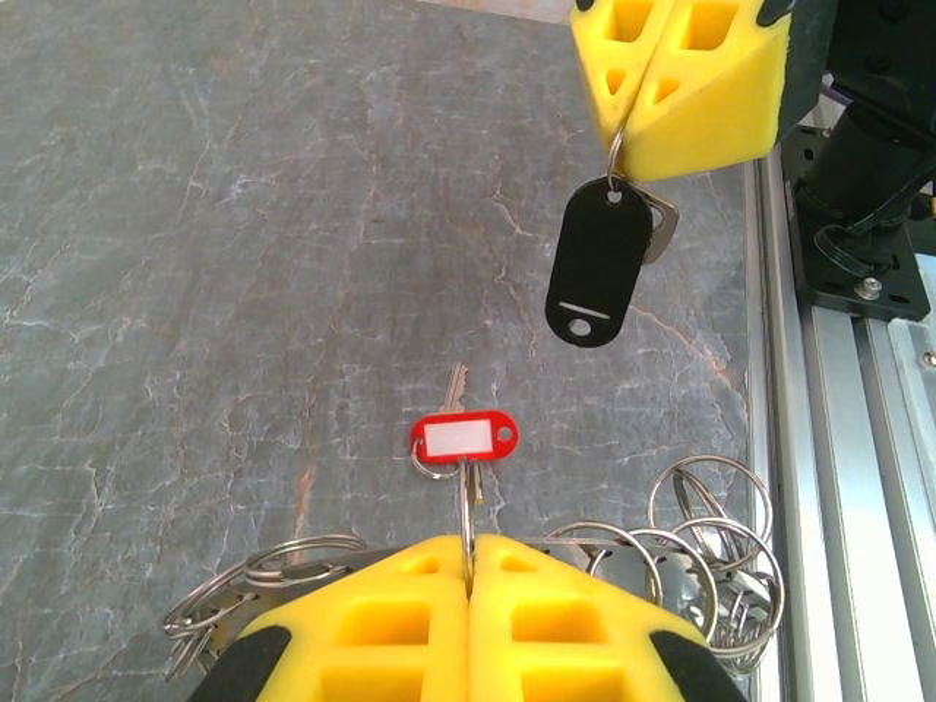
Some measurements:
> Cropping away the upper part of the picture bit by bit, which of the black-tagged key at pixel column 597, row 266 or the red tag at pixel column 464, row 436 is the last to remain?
The red tag.
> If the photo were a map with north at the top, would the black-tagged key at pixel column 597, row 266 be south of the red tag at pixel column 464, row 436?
No.
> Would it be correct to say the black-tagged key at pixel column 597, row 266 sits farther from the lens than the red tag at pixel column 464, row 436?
No.
